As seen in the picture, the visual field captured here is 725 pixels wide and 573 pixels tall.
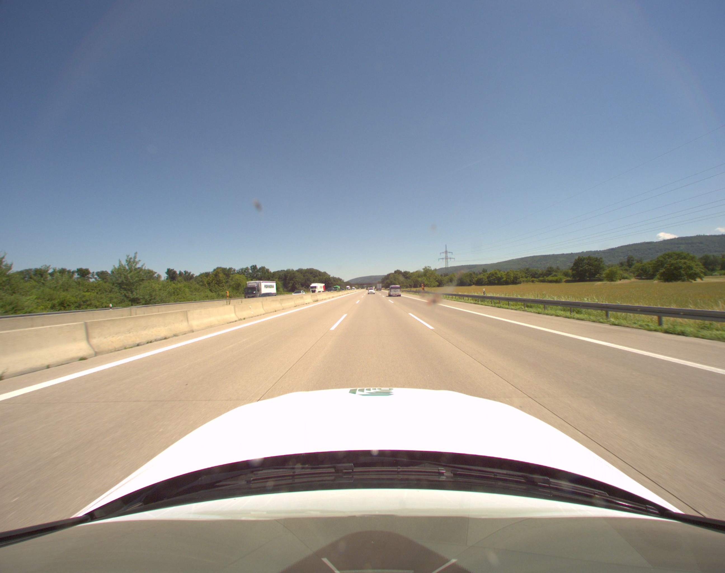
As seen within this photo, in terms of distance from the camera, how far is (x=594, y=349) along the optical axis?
6.30 metres

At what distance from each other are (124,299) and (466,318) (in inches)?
1644

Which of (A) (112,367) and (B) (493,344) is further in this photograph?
(B) (493,344)

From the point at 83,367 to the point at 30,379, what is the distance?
75cm

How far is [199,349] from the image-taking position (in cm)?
695

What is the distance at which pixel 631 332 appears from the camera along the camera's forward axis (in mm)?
8448

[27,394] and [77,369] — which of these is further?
[77,369]

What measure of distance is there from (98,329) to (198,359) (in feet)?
10.4

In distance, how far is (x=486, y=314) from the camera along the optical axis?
47.7ft

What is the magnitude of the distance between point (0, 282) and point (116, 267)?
10.1 metres

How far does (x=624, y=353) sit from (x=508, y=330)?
10.8 feet

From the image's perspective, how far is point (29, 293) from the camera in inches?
1062

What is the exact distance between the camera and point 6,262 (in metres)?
26.6

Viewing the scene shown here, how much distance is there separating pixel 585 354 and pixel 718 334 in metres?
4.85

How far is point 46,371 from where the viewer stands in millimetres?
5238

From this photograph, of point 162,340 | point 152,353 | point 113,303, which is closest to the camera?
point 152,353

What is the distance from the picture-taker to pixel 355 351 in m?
6.45

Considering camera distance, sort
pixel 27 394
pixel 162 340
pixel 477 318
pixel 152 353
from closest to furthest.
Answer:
pixel 27 394 < pixel 152 353 < pixel 162 340 < pixel 477 318

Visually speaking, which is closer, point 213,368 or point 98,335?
point 213,368

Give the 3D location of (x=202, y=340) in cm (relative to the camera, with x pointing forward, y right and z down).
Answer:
(833, -508, 168)

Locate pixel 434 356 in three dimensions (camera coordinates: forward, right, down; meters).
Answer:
(5.86, 1.45, 1.52)

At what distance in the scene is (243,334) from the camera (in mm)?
9194

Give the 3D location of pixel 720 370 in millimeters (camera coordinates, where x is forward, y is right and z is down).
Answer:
(4707, 6121, 1454)
